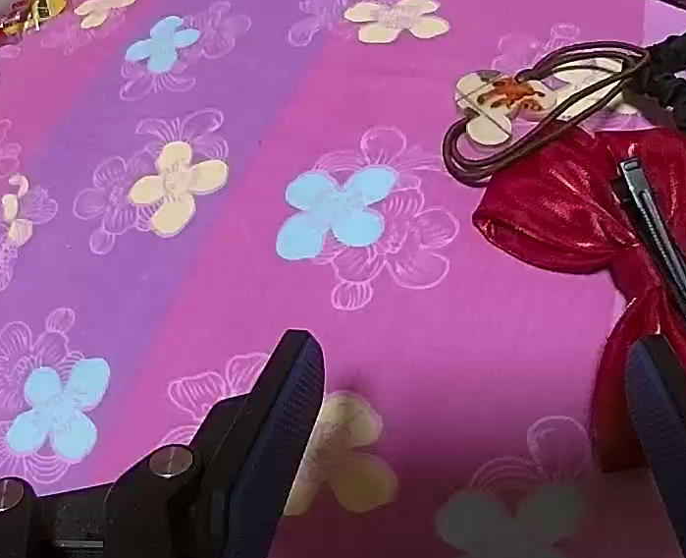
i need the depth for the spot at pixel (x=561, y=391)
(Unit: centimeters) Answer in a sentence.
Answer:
In camera coordinates, the spot at pixel (x=561, y=391) has a depth of 15.0 cm.
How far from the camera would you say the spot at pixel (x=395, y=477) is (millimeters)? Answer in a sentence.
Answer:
The spot at pixel (x=395, y=477) has a depth from the camera of 148 mm.
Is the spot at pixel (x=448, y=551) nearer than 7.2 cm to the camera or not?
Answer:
no
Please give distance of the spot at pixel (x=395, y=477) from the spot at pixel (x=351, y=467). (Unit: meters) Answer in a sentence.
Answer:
The segment joining the spot at pixel (x=395, y=477) and the spot at pixel (x=351, y=467) has a length of 0.012 m.
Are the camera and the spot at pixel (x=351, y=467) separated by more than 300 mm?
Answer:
no
